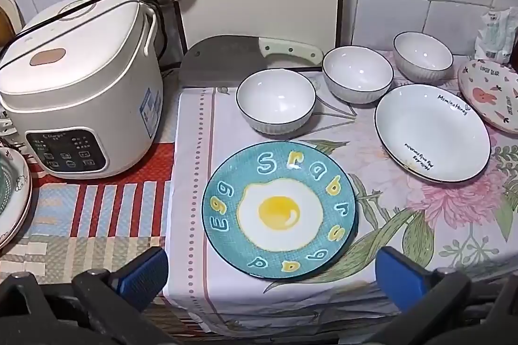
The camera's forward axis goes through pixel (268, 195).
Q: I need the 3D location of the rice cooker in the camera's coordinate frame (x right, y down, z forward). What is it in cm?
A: (-21.4, -9.9, 35.4)
